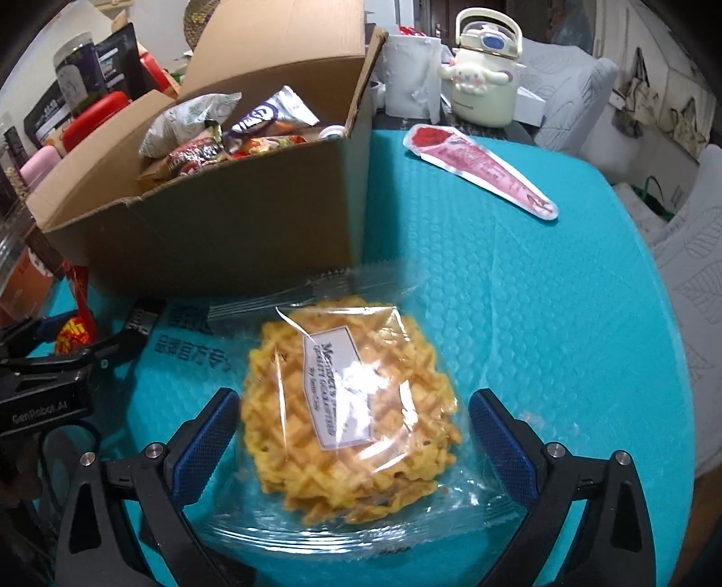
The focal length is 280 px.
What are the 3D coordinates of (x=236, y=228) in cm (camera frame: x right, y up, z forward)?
(-4.8, 3.2, 10.2)

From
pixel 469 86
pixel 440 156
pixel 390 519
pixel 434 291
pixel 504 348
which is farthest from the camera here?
pixel 469 86

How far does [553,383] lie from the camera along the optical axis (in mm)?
108

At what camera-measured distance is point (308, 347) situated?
10.0 centimetres

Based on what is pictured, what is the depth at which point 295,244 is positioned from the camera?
0.375 feet

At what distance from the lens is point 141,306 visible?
15.6cm

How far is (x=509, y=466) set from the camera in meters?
0.067

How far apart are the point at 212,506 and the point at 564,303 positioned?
8.37 inches

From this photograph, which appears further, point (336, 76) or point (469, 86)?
point (469, 86)

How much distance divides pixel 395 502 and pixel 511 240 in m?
0.164

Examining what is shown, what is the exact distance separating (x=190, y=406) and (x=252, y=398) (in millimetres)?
52

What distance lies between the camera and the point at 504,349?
12.1 cm

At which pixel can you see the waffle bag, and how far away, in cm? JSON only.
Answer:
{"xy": [347, 424], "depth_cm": 8.4}

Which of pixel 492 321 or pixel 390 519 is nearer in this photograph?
pixel 390 519

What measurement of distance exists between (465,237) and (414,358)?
4.07 inches

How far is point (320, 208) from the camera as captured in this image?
0.325ft

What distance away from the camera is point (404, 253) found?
0.159 m

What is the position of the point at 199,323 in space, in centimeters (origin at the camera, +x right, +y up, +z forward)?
(-9.1, -0.9, 14.4)
